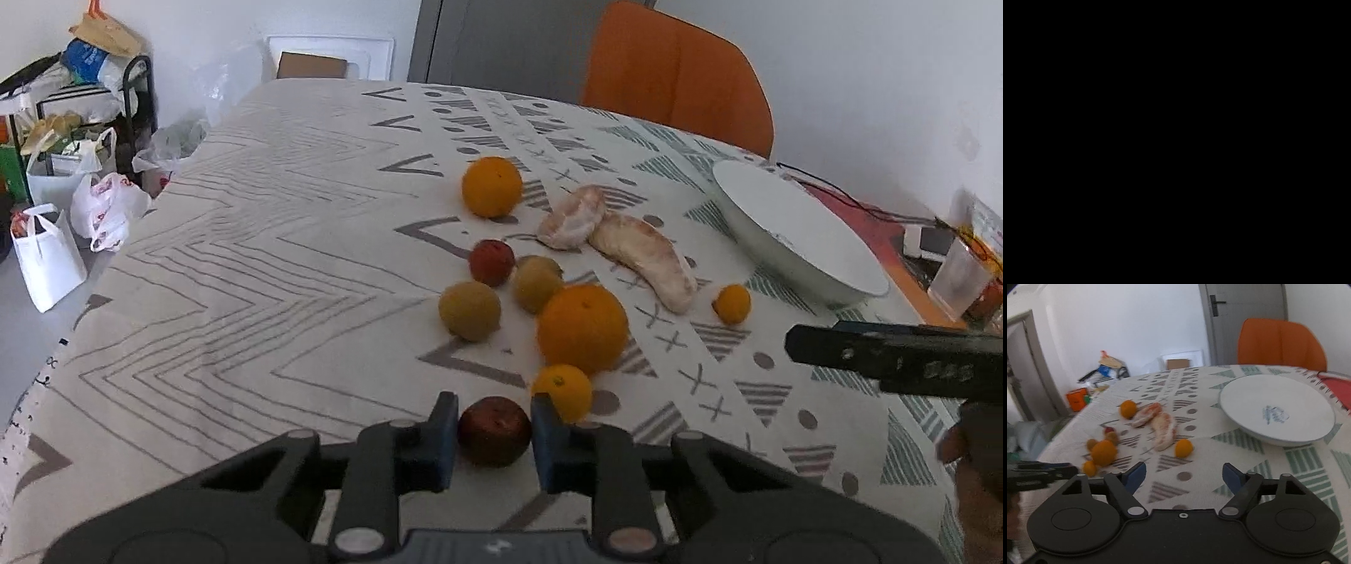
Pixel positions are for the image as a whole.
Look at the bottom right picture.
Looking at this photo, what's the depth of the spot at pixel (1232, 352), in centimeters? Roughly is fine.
150 cm

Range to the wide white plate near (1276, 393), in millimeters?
284 mm

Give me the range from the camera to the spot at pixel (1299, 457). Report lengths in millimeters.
178 mm

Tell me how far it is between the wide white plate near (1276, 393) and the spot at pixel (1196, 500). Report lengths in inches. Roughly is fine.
10 in

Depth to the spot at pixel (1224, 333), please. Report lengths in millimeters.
1392 mm

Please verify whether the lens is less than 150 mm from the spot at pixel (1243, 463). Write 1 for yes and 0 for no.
0

